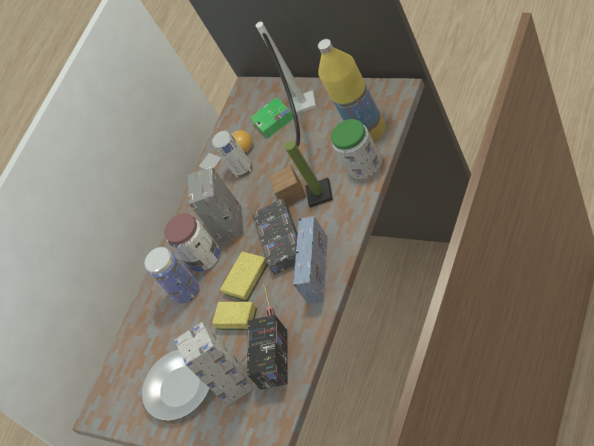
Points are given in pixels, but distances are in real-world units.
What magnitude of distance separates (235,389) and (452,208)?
1118 mm

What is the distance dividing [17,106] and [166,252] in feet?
8.120

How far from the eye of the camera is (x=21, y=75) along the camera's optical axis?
461.9 cm

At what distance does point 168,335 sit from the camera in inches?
92.34

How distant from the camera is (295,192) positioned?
240.6 cm

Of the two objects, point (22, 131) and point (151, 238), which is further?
point (22, 131)

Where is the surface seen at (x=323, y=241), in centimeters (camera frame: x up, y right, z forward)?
(-4.2, 6.1, 229.6)

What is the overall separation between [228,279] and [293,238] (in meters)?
0.182

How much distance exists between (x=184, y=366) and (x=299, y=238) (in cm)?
39.3

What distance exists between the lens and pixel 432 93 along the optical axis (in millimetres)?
2552

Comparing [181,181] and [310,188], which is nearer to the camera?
[310,188]

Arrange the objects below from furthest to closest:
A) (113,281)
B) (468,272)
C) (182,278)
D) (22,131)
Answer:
1. (22,131)
2. (113,281)
3. (182,278)
4. (468,272)

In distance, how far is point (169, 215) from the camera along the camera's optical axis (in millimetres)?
2833

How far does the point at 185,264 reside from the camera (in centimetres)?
245.1

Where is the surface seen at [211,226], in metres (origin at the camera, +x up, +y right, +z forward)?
(-0.008, -0.204, 2.394)

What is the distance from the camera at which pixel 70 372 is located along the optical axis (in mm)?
2528

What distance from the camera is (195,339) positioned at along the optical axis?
2.048 meters
